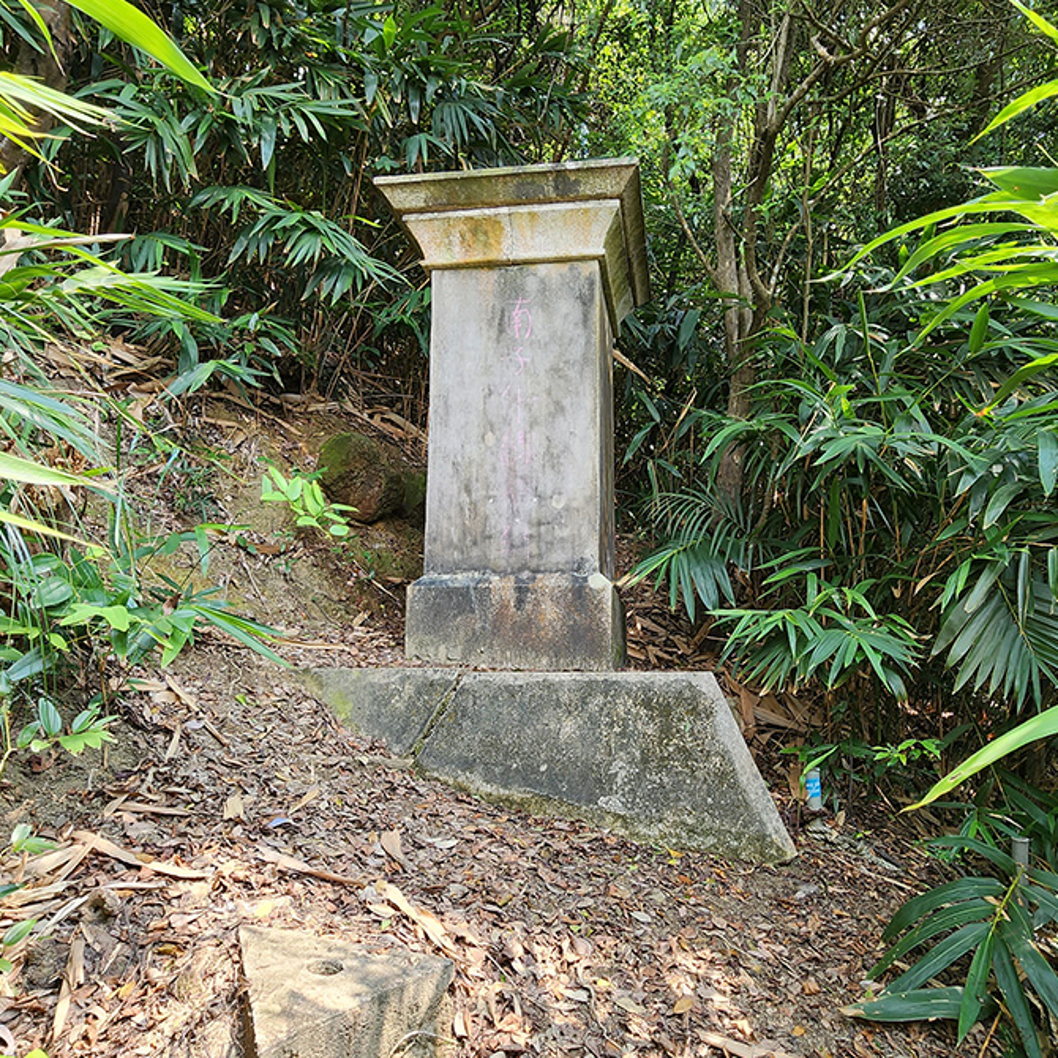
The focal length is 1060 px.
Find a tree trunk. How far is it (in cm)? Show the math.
Pixel: (731, 300)
Edges: (720, 116), (736, 495)
Size in pixels = sqrt((736 - 720)**2 + (495 - 116)**2) = 379 px
Actual size ~ 164.6 cm
Distance from the camera = focal length * actual size / size in pixels = 1060 * 164.6 / 379 = 460.4 cm
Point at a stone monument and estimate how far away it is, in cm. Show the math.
Pixel: (540, 534)
Edges: (495, 169), (586, 818)
Size in pixels = sqrt((586 - 495)**2 + (818 - 169)**2) = 655 px
Actual size ~ 219.7 cm
Distance from the camera = focal length * actual size / size in pixels = 1060 * 219.7 / 655 = 355.5 cm
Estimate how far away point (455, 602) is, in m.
3.575
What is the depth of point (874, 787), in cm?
364.2
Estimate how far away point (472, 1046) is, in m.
2.257
